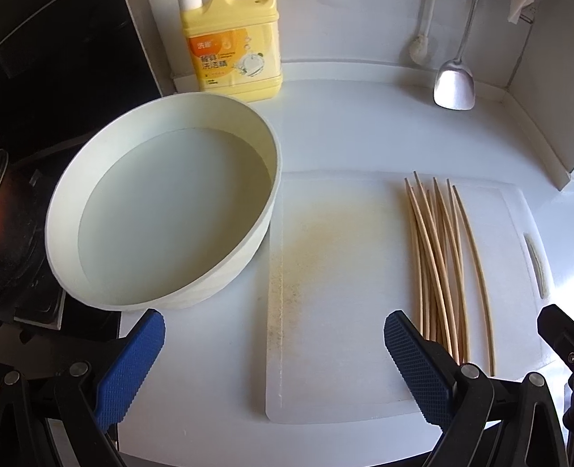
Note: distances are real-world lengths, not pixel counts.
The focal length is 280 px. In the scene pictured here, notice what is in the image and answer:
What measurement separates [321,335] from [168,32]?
0.506m

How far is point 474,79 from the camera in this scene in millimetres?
424

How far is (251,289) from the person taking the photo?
269mm

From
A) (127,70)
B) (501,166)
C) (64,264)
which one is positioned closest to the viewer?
(64,264)

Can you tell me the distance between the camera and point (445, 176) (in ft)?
1.057

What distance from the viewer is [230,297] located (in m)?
0.265

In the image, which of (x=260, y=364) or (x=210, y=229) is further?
(x=210, y=229)

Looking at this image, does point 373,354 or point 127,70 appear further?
point 127,70

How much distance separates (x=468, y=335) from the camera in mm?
215

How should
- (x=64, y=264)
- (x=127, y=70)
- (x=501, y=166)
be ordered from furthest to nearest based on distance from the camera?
(x=501, y=166) > (x=127, y=70) > (x=64, y=264)

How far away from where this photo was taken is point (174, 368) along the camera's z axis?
0.231m

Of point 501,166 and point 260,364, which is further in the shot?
point 501,166

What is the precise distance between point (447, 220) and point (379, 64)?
33.2cm

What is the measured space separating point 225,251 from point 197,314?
70 millimetres

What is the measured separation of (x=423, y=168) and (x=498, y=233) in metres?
0.139

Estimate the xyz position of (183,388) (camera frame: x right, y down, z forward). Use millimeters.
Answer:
(-99, 150, 221)

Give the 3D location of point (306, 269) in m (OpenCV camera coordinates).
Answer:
(0.020, 0.036, 0.268)

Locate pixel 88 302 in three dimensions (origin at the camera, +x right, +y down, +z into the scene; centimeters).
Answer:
(-16.8, 5.8, 18.3)

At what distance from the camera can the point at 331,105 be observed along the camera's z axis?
16.09 inches

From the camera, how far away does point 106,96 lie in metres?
0.355

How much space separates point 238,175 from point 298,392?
0.789ft

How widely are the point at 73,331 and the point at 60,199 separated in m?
0.166

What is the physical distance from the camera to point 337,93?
1.401 ft
